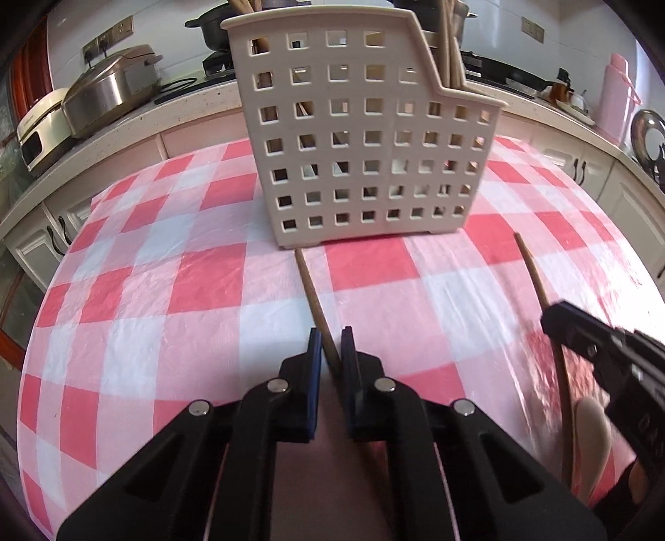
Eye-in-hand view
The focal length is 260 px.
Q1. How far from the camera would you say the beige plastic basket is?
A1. The depth at the beige plastic basket is 115 mm.

